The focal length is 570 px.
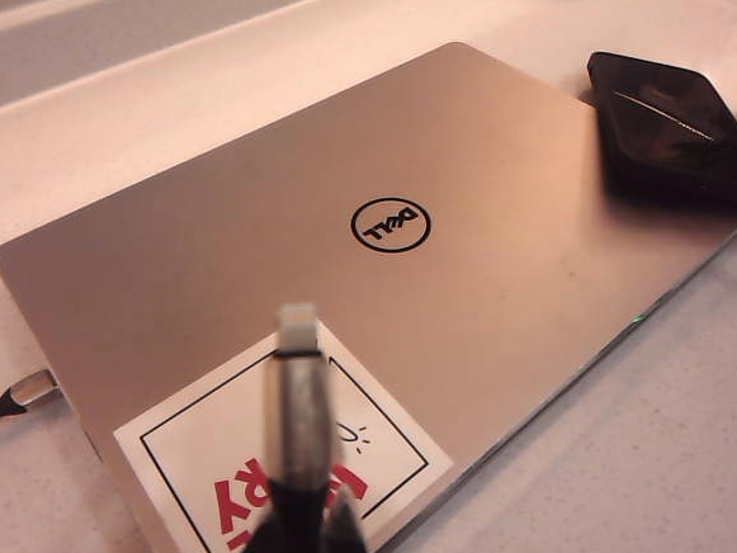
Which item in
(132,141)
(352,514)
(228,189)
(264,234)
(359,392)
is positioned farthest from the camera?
(132,141)

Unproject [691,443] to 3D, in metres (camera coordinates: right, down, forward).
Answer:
(0.131, 0.068, 0.235)

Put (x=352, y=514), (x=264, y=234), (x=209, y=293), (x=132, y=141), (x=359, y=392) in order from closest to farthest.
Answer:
(x=352, y=514) → (x=359, y=392) → (x=209, y=293) → (x=264, y=234) → (x=132, y=141)

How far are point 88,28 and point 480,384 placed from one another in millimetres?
374

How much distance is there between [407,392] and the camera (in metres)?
0.227

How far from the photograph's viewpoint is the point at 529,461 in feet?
0.756

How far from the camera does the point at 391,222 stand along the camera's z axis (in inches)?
11.49

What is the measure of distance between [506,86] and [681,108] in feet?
0.338

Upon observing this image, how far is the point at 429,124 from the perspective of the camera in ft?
1.138

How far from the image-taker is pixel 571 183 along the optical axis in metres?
0.309

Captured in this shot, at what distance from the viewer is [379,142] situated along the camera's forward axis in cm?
33.6

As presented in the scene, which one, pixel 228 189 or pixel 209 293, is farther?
pixel 228 189

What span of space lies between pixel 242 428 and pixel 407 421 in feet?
0.206

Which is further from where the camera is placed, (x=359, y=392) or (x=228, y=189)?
(x=228, y=189)

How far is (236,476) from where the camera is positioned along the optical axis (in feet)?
0.674

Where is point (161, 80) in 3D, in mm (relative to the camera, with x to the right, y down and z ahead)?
(-152, -144, 427)

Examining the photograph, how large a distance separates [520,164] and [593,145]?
4.6 centimetres

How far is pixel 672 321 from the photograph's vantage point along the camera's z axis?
0.903ft

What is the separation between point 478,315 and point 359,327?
53mm

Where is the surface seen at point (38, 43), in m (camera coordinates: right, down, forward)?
(-0.225, -0.159, 0.396)

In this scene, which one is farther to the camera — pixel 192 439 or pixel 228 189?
pixel 228 189

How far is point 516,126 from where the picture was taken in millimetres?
344

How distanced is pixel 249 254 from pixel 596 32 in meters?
0.358
